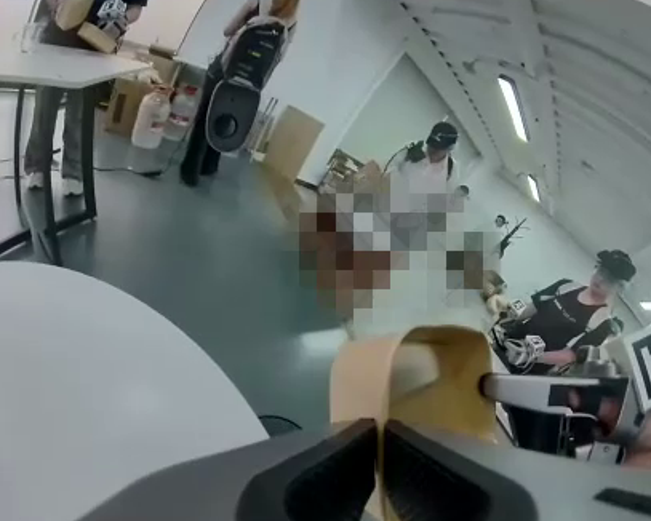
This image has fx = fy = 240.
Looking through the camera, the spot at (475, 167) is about 15.2 feet away.
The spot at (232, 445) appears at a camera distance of 0.5 feet.
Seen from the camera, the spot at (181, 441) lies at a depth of 0.5 feet.
